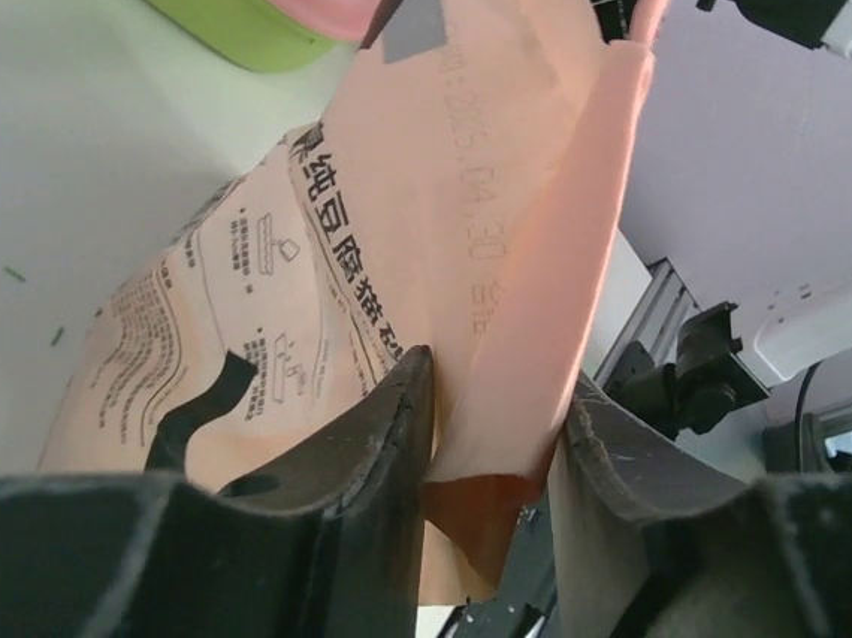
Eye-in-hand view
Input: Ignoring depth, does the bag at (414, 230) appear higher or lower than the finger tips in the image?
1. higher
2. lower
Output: 1.
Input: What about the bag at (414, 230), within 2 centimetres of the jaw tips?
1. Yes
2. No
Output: 2.
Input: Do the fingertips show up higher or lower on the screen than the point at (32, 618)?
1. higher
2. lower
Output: 1.
